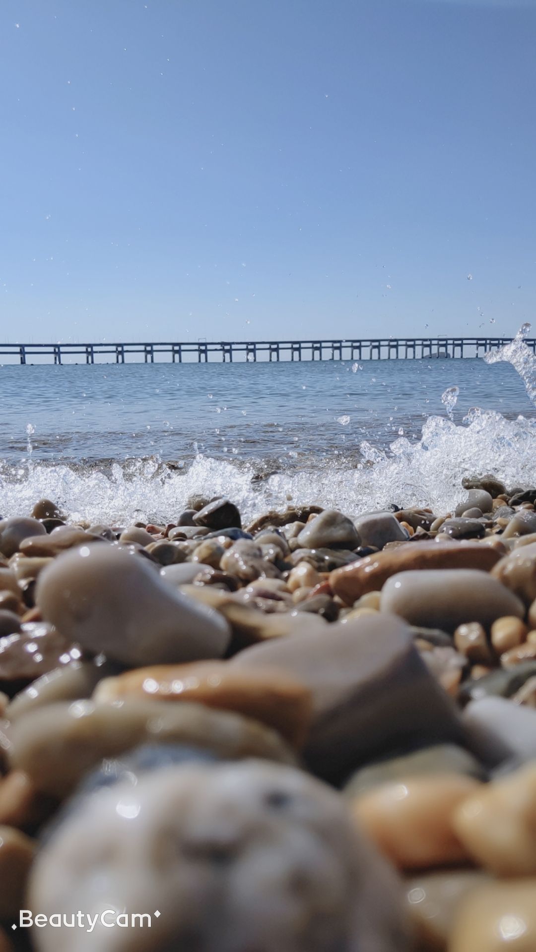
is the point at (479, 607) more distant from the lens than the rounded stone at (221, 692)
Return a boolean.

true

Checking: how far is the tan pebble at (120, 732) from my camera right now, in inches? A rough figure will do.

7 in

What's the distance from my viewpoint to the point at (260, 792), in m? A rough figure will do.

0.16 m

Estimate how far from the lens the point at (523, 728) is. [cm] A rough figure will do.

21 cm

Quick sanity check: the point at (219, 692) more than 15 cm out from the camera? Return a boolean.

true

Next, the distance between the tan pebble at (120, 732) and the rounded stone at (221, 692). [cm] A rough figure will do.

2 cm

